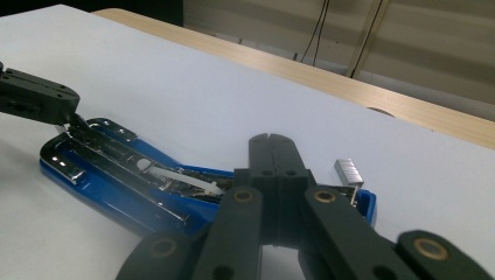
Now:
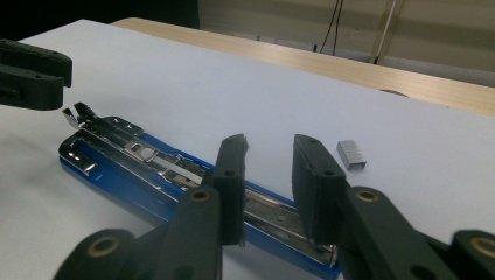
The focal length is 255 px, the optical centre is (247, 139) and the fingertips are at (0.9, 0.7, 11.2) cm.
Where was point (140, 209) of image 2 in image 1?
[134, 223]
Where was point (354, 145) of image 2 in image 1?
[351, 164]
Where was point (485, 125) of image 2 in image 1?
[464, 150]
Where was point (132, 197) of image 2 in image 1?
[125, 210]
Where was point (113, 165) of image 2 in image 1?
[105, 174]
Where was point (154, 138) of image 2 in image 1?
[149, 145]
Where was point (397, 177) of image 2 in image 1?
[392, 198]
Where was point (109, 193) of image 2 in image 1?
[98, 204]
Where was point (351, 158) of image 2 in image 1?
[350, 177]
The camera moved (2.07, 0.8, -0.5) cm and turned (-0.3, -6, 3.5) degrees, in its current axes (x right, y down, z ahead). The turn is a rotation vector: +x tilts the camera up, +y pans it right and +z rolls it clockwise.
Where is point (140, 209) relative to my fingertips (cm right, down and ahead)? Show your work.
In image 1: (134, 223)
Lens distortion: small
Without the rotation = (134, 223) rotated by (0.3, 6, -3.5) degrees = (170, 224)
Shift in x = 170 - 140 = 30 px
Pixels from centre = 170 - 247 = -77 px
Depth = (focal length × move right - pixels from centre × move ahead) / shift = (255 × 2.07 - (-77) × (-0.5)) / 30 = (527.85 - 38.5) / 30 = 489.35 / 30 = 16.3 cm
Right of the camera = (x - centre x) × depth / focal length = (140 - 247) × 16.3 / 255 = -6.8 cm
Down from the camera = (y - centre y) × depth / focal length = (209 - 139) × 16.3 / 255 = 4.5 cm
Offset = (right, down, depth) - fingertips = (-6.8, 4.5, 16.3) - (0.9, 0.7, 11.2) = (-7.7, 3.8, 5.1) cm
Would closing now pinch that exact spot? no
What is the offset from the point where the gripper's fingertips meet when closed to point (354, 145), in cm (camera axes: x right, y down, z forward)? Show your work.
In image 1: (351, 164)
Lens distortion: small
Without the rotation = (351, 164) rotated by (0.3, 6, -3.5) degrees = (385, 156)
Shift in x = 385 - 354 = 31 px
Pixels from centre = 385 - 247 = 138 px
Depth = (focal length × move right - pixels from centre × move ahead) / shift = (255 × 2.07 - 138 × (-0.5)) / 31 = (527.85 - (-69)) / 31 = 596.85 / 31 = 19.3 cm
Right of the camera = (x - centre x) × depth / focal length = (354 - 247) × 19.3 / 255 = 8.1 cm
Down from the camera = (y - centre y) × depth / focal length = (145 - 139) × 19.3 / 255 = 0.5 cm
Offset = (right, down, depth) - fingertips = (8.1, 0.5, 19.3) - (0.9, 0.7, 11.2) = (7.2, -0.2, 8.1) cm
Would closing now pinch that exact spot? no
